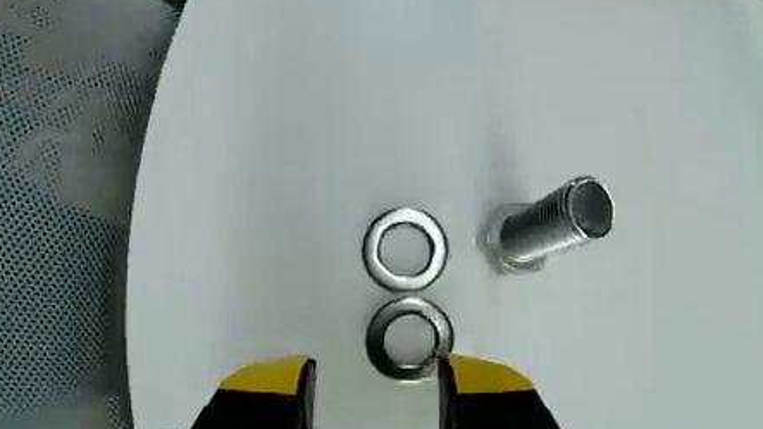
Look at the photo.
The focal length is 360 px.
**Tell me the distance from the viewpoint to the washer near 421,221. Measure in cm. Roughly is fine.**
Approx. 16cm.

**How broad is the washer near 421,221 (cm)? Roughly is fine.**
Approx. 4cm.

